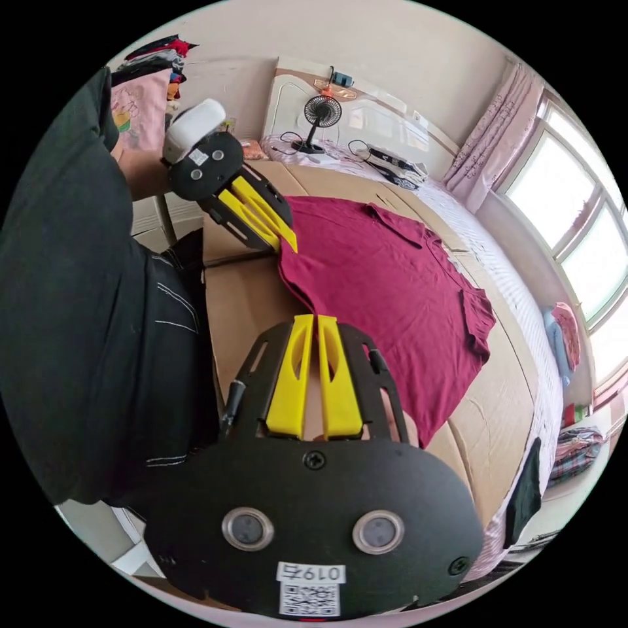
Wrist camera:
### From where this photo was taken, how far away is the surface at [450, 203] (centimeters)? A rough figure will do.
Somewhere near 158 centimeters.

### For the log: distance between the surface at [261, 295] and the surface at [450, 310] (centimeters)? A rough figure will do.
Close to 54 centimeters.

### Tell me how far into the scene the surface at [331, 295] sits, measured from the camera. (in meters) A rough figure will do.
The depth is 0.38 meters.

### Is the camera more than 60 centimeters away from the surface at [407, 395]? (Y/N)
N

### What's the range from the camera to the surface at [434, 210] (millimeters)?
About 1158 millimeters from the camera.

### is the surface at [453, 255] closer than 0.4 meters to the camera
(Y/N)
N

